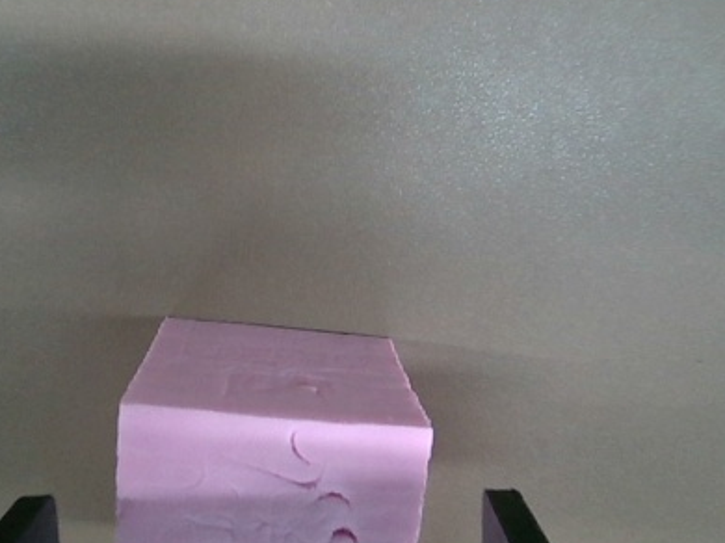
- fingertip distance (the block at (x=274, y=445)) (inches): 1.4
